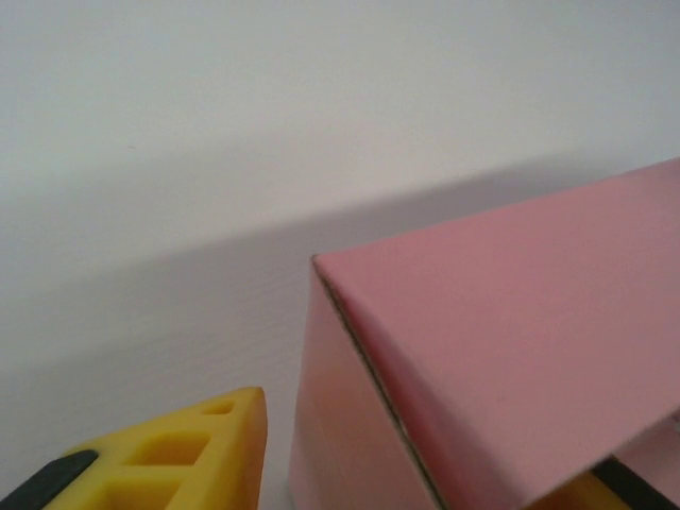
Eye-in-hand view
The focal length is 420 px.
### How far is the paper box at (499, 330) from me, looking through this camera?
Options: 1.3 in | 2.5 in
2.5 in

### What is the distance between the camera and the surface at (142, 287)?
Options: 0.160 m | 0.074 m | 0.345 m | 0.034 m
0.160 m

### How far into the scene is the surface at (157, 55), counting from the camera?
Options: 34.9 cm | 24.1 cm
24.1 cm

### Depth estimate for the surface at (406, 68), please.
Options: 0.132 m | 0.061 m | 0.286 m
0.286 m

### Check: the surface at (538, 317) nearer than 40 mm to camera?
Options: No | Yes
No

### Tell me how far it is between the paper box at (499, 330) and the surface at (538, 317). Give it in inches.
0.3 in

